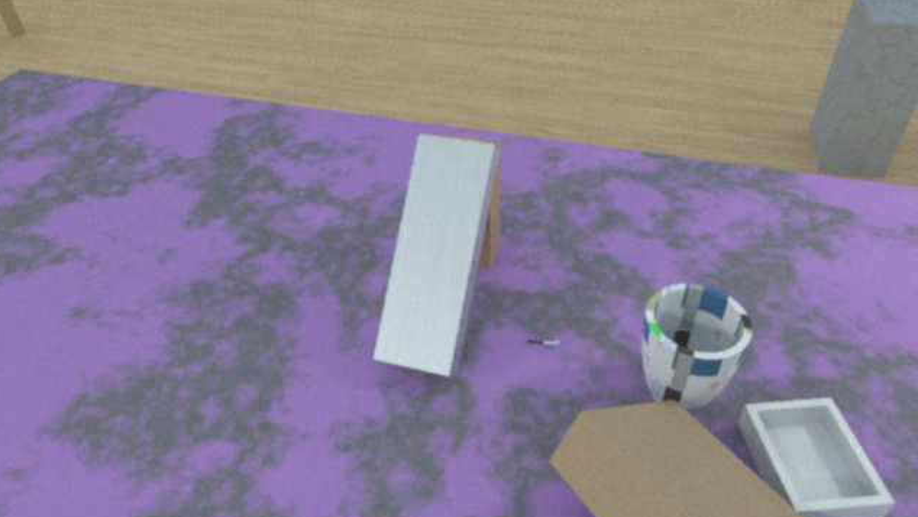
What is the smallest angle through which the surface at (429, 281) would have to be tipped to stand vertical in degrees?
47
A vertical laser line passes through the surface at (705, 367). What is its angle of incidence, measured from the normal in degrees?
89
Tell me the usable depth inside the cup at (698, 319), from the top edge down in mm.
67
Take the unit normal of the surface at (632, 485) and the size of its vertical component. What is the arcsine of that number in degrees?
33
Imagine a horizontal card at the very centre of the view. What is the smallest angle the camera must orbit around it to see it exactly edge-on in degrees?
42
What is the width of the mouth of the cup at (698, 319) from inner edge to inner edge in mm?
56
